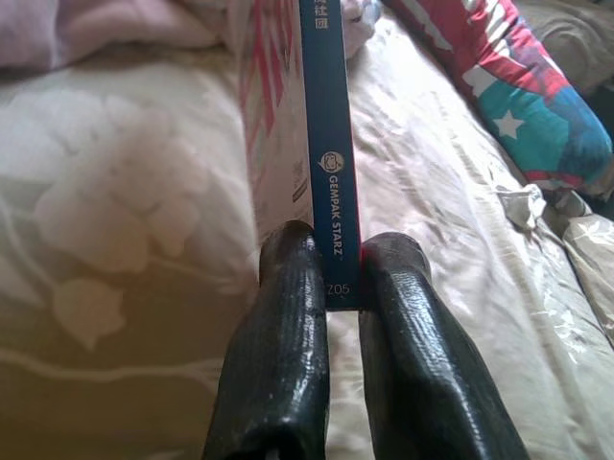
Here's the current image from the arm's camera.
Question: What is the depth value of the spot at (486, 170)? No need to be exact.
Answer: 0.79 meters

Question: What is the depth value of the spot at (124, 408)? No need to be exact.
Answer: 0.15 meters

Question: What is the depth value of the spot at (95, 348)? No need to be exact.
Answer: 0.15 meters

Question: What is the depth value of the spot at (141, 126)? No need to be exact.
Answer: 0.22 meters

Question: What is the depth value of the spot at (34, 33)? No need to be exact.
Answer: 0.18 meters

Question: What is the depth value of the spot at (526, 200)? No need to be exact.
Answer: 0.74 meters

